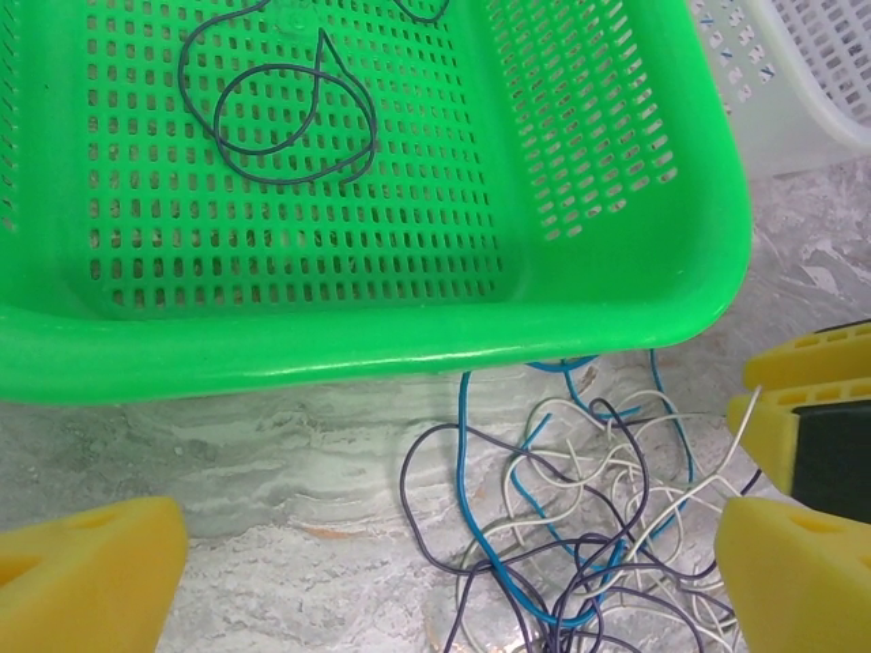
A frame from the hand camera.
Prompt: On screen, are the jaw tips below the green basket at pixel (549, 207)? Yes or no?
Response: yes

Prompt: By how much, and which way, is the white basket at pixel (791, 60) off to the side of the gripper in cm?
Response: right 14.4 centimeters

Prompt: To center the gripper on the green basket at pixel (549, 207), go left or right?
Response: right

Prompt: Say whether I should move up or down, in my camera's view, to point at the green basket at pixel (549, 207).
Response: up

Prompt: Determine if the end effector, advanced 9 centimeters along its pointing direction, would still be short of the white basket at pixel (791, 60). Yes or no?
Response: yes

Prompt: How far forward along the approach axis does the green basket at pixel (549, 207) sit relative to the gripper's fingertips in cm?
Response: approx. 18.5 centimeters

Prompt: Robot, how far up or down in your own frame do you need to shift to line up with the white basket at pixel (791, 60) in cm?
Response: up 7.7 centimeters

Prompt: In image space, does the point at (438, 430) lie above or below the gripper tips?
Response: above

